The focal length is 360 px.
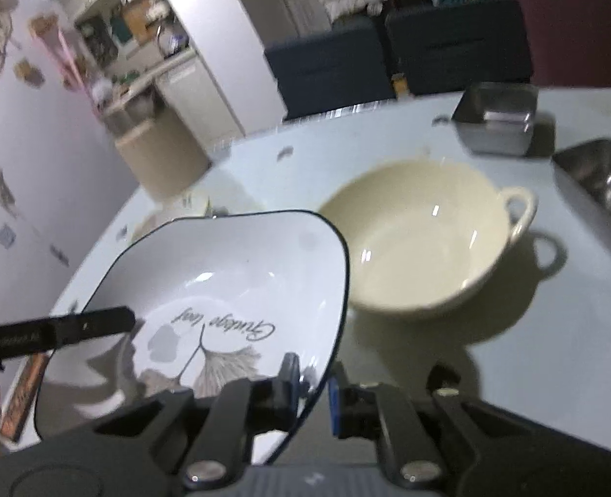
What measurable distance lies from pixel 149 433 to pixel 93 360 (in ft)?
0.548

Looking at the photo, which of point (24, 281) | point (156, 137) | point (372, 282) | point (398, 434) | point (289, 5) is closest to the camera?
point (398, 434)

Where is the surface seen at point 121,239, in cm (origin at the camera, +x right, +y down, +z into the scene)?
(-36.4, -2.5, 65.3)

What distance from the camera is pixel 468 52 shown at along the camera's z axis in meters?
0.812

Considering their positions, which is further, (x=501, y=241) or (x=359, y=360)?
(x=359, y=360)

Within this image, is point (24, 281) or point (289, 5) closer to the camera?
point (24, 281)

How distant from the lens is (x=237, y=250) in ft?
0.709

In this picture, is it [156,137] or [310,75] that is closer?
[156,137]

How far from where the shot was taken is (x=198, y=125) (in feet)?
8.341

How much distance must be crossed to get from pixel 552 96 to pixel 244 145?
582mm

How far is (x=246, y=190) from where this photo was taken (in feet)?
1.855

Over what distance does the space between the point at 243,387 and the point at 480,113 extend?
1.688 feet

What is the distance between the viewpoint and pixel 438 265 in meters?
0.315

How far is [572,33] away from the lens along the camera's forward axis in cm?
109.0

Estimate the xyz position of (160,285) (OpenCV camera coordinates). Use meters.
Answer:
(-0.096, 0.023, 0.226)

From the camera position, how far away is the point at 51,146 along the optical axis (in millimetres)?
919

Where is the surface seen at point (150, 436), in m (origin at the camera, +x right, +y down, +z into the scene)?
(-0.032, 0.037, 0.061)

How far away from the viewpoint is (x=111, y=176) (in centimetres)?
113.4

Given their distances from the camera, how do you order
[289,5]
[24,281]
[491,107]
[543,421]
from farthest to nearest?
1. [289,5]
2. [24,281]
3. [491,107]
4. [543,421]

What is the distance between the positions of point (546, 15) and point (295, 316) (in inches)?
70.43

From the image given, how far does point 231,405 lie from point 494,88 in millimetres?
524

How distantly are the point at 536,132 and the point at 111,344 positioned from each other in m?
0.525

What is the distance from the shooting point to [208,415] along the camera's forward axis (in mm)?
74
